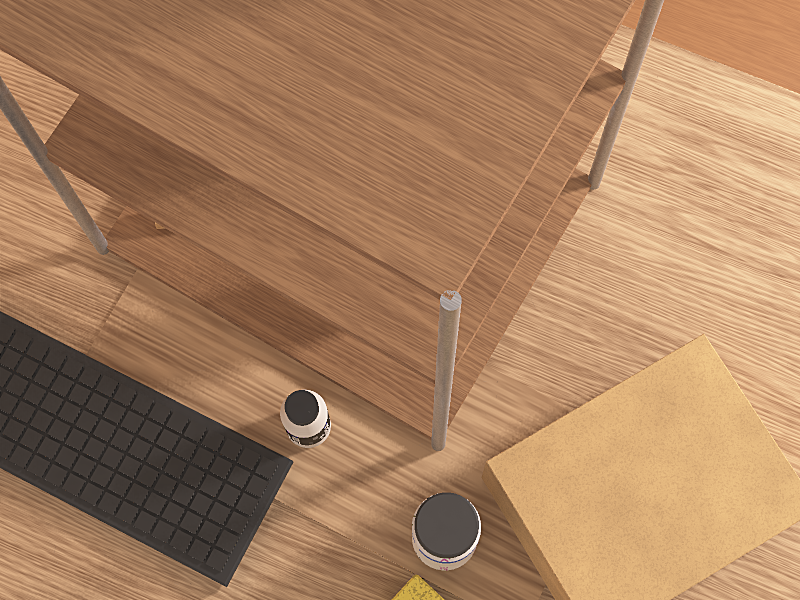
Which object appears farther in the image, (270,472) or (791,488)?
(270,472)

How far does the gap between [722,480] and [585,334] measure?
211 mm

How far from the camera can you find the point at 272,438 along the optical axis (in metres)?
1.45

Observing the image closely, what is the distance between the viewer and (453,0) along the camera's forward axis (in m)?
1.00

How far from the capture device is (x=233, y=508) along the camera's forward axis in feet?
4.64

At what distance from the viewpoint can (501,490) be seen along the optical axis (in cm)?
134.8

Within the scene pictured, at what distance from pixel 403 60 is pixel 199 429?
1.824ft

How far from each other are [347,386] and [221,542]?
0.609ft

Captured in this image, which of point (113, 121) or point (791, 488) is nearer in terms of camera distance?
point (113, 121)

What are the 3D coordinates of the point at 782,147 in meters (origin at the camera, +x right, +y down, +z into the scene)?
(0.379, -0.151, 1.520)

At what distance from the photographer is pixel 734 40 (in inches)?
87.92

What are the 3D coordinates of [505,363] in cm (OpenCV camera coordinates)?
(10.1, 6.1, 146.5)

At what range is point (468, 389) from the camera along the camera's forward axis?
4.731 feet

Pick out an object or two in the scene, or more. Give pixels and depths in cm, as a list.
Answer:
- jar [445,531]: 131.8 cm

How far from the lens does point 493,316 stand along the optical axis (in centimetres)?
146.0

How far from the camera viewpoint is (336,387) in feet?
4.78

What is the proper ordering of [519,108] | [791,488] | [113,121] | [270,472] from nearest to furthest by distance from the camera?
[519,108] < [113,121] < [791,488] < [270,472]

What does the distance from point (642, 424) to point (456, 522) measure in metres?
0.19
